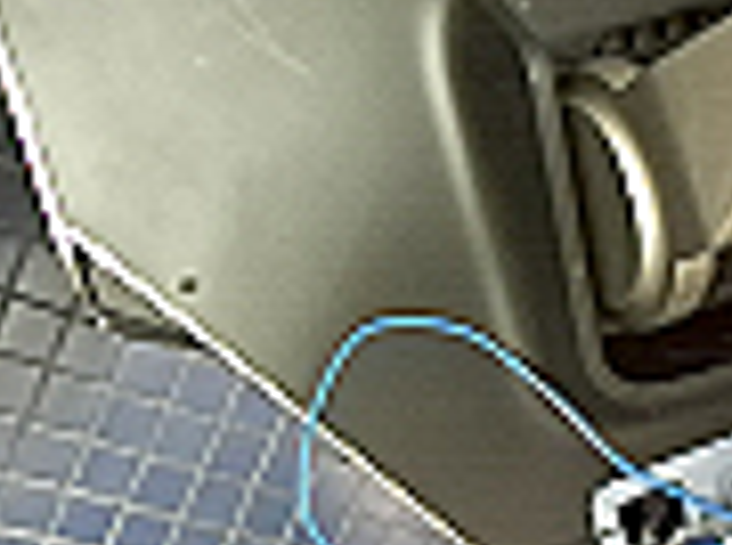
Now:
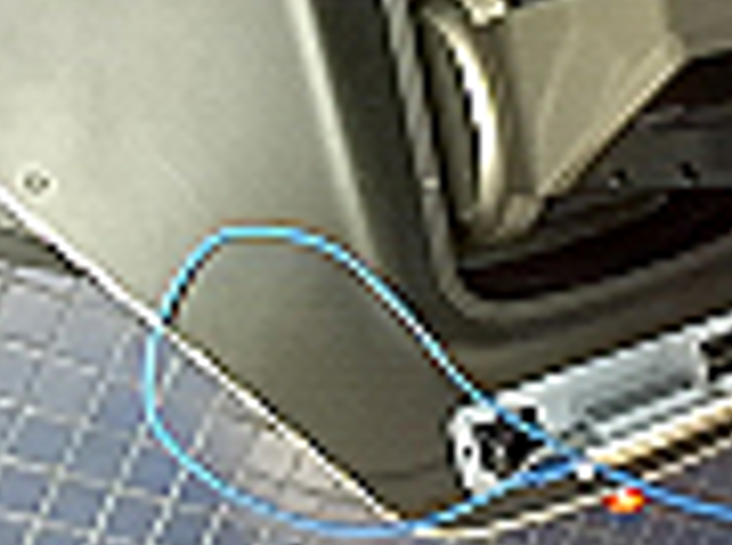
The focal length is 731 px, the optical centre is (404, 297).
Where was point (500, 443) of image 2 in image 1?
[648, 517]
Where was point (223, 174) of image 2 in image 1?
[366, 265]
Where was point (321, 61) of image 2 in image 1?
[461, 145]
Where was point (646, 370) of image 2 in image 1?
out of view
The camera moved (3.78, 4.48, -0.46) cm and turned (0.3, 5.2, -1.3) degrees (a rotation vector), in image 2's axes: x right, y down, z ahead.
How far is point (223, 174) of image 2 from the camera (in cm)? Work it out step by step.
Same point in image 1: (366, 265)
Lens distortion: small
With the camera's turn undone = (366, 265) rotated by (-0.3, -5.2, 1.3) degrees = (300, 267)
Parallax in y = 267 - 174 = 93 px
Pixels from centre = 267 - 297 = -30 px
Depth = (focal length * move down - pixels from centre * move ahead) / parallax = (731 * 4.48 - (-30) * (-0.46)) / 93 = (3274.88 - 13.8) / 93 = 3261.08 / 93 = 35.1 cm
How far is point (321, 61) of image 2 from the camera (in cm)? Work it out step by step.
Same point in image 1: (461, 145)
Lens distortion: small
With the camera's turn undone = (461, 145) rotated by (-0.3, -5.2, 1.3) degrees = (398, 150)
Parallax in y = 150 - 61 = 89 px
Pixels from centre = 150 - 297 = -147 px
Depth = (focal length * move down - pixels from centre * move ahead) / parallax = (731 * 4.48 - (-147) * (-0.46)) / 89 = (3274.88 - 67.62) / 89 = 3207.26 / 89 = 36.0 cm
